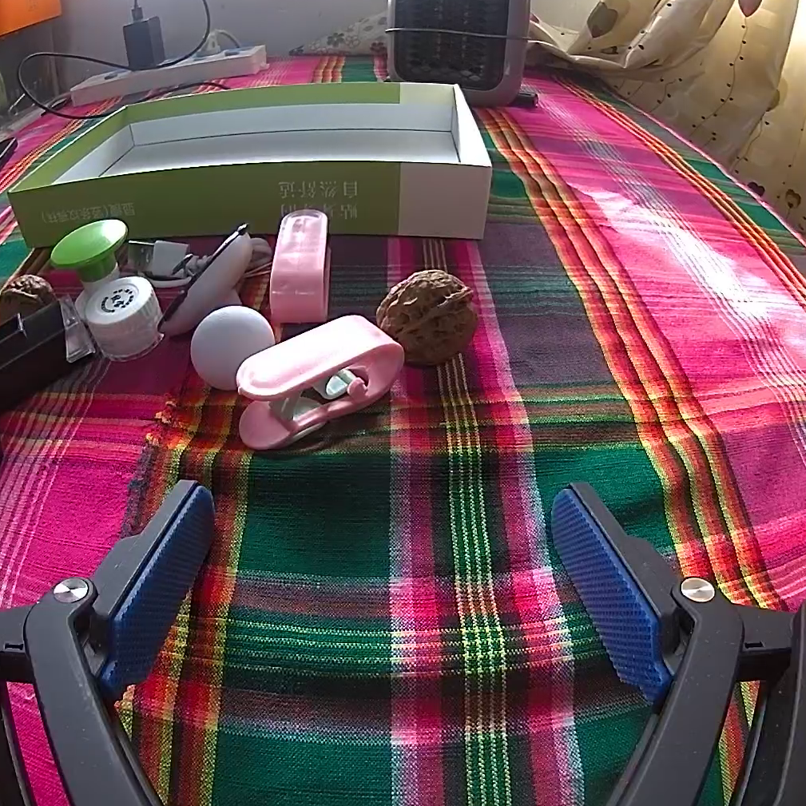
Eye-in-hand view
the white cap @ [123, 311] vs the small grey heater @ [455, 11] farther ... small grey heater
the pink clip @ [344, 358] - width (mm) ... 24
sensor-to-green box @ [358, 163] distance (mm) ... 184
physical length of the pink clip @ [344, 358] (mm) ... 46
the pink clip @ [344, 358] to the small grey heater @ [455, 11] dist (mm) ... 338
